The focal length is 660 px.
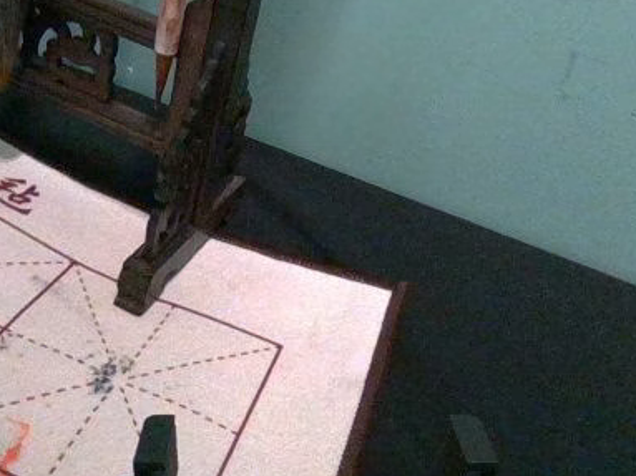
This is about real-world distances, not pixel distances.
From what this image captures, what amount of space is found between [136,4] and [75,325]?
0.224 meters

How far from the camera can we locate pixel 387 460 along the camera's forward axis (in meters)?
0.251

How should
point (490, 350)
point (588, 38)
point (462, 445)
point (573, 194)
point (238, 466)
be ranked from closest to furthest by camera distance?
point (462, 445) → point (238, 466) → point (490, 350) → point (588, 38) → point (573, 194)

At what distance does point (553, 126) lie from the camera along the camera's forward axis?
1.196ft

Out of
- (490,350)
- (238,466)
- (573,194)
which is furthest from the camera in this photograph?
(573,194)

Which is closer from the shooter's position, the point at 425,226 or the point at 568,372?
the point at 568,372

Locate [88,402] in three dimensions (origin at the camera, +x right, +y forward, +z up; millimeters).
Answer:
(-83, 234, -60)

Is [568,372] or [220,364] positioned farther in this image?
[568,372]

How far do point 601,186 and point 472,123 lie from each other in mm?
80

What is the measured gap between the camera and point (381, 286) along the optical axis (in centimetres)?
32.2

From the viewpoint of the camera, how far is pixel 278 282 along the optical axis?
0.310 metres

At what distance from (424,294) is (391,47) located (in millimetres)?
139

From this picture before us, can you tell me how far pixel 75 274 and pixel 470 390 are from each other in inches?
7.08

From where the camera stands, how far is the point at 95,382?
24.1 cm

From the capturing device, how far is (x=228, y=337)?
276mm

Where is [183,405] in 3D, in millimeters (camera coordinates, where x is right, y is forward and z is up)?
(-51, 244, -63)

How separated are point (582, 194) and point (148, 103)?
0.265 metres

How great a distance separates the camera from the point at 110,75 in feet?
0.916

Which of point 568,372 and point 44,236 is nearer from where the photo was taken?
point 44,236

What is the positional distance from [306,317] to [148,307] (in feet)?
0.230

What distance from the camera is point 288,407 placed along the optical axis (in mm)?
256

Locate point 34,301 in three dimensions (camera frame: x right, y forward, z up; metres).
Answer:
(-0.117, 0.262, -0.026)

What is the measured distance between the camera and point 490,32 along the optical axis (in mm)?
349
